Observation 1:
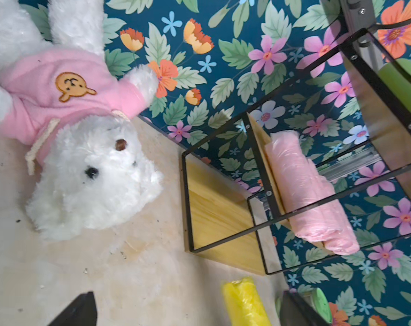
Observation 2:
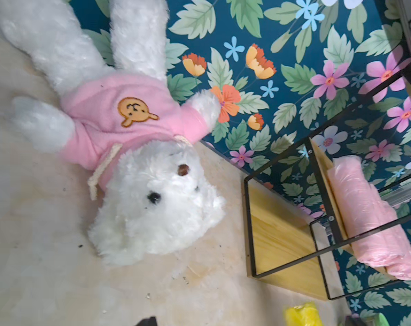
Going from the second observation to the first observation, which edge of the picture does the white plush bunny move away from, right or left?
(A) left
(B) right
(B)
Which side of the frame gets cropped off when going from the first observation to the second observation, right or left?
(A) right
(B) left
(A)
